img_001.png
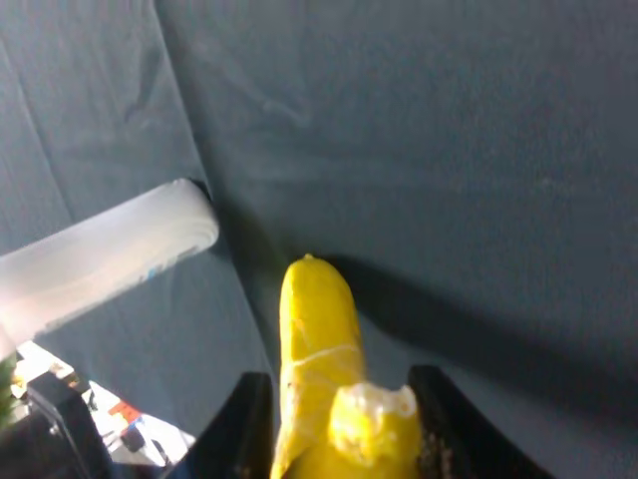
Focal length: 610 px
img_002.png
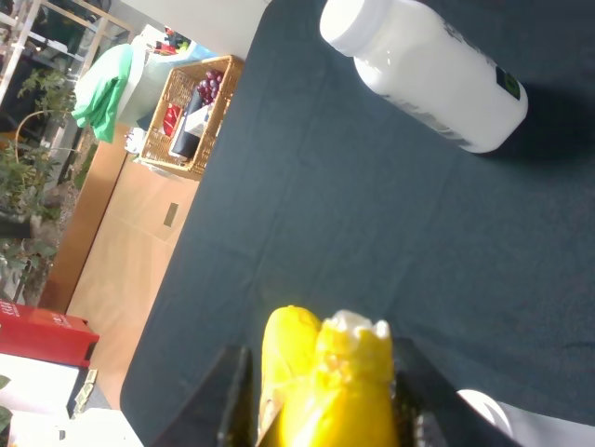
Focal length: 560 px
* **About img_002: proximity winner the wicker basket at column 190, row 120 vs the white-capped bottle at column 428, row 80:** The white-capped bottle.
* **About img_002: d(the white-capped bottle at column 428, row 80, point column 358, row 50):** 4.7 centimeters.
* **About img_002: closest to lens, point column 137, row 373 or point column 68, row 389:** Point column 137, row 373.
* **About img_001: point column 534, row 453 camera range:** 22.3 centimeters.
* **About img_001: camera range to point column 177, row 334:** 39.5 centimeters.
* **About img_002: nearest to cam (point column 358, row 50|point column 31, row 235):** Point column 358, row 50.
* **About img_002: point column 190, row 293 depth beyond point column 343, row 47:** 35.2 centimeters.
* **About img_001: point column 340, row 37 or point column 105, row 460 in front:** Point column 340, row 37.
